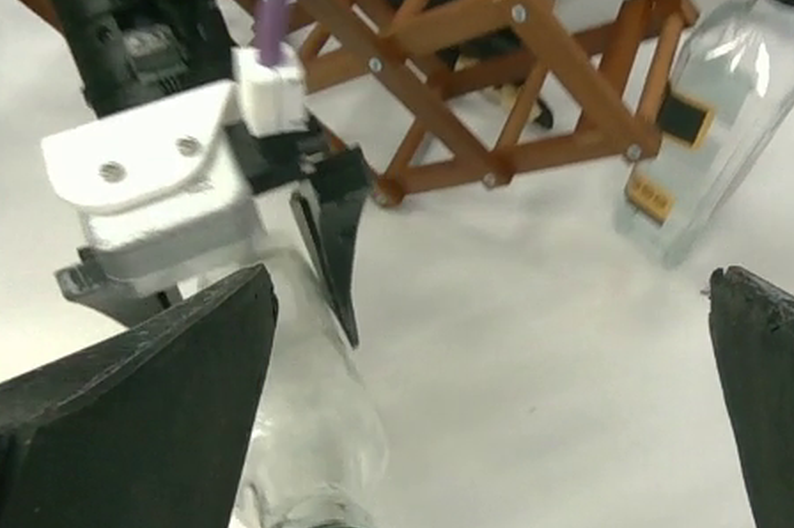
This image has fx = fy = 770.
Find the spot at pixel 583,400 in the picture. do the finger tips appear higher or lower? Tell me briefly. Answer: In the picture, the finger tips appear higher than the spot at pixel 583,400.
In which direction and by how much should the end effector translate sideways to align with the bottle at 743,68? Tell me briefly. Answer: Looks like 13.4 cm to the right.
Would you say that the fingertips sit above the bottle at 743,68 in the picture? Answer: No.
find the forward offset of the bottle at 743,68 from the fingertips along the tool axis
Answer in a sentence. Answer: The bottle at 743,68 is 23.3 cm ahead.
